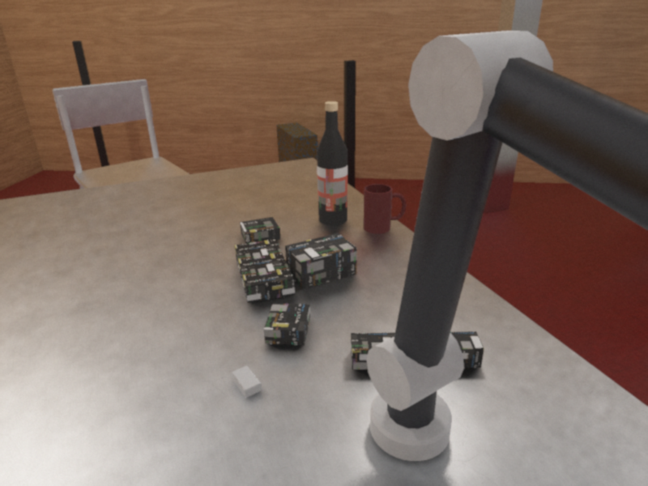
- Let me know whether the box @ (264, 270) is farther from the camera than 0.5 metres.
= yes
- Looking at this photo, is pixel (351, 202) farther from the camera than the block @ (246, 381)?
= yes
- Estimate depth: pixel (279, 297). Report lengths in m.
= 0.94
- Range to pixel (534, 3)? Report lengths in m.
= 2.46
